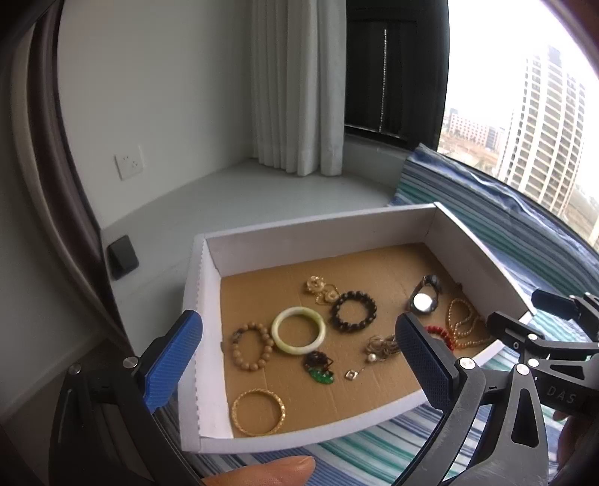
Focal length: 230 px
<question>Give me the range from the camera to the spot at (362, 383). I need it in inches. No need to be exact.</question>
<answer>The camera is 10 inches from the spot at (362, 383).</answer>
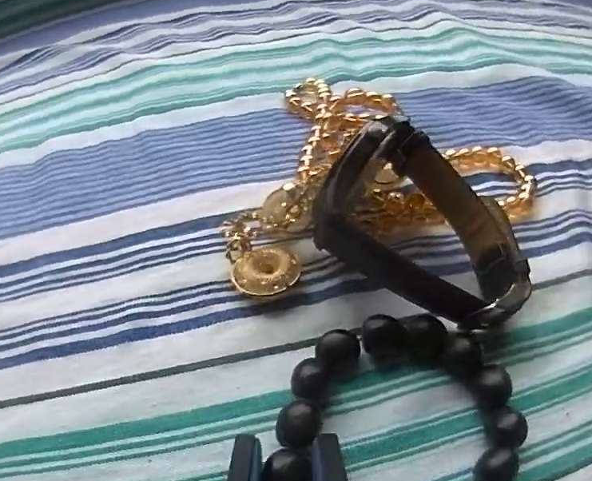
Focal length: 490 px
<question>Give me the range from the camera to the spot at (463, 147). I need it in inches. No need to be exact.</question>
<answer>The camera is 8 inches from the spot at (463, 147).</answer>
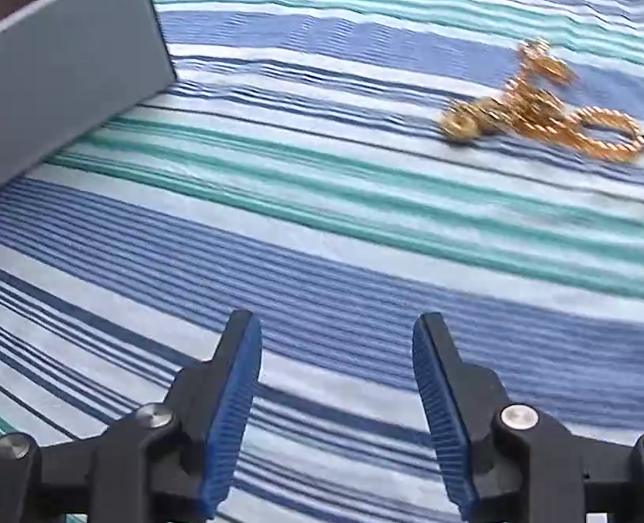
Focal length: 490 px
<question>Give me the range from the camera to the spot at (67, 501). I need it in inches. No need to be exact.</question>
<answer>The camera is 3 inches from the spot at (67, 501).</answer>
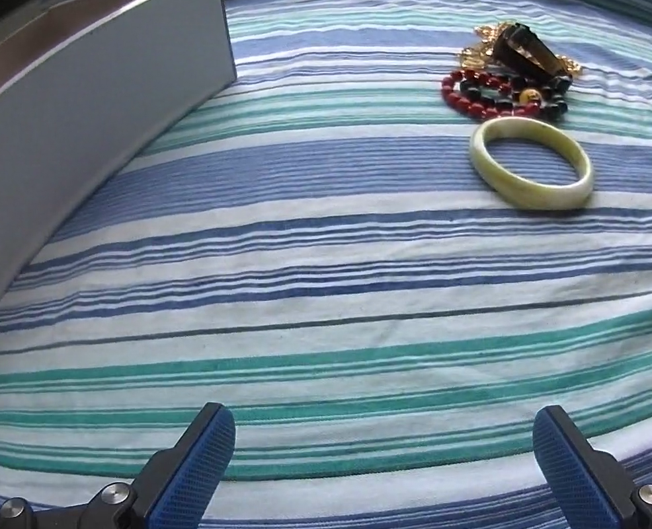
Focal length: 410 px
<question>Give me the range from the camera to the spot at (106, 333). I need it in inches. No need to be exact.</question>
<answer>The camera is 7 inches from the spot at (106, 333).</answer>
